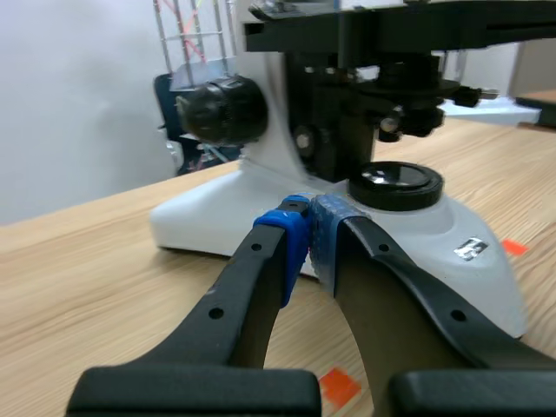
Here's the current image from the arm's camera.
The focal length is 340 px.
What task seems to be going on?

The robot seems to be reaching toward a microscope on a table, perhaps to operate it.

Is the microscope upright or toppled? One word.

Upright

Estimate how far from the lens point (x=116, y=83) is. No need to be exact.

roughly 115 cm

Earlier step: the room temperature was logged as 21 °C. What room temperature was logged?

21 °C

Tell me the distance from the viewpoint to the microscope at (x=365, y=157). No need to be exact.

roughly 26 cm

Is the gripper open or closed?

Closed, fingertips touching

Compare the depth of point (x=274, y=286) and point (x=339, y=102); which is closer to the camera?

point (x=274, y=286)

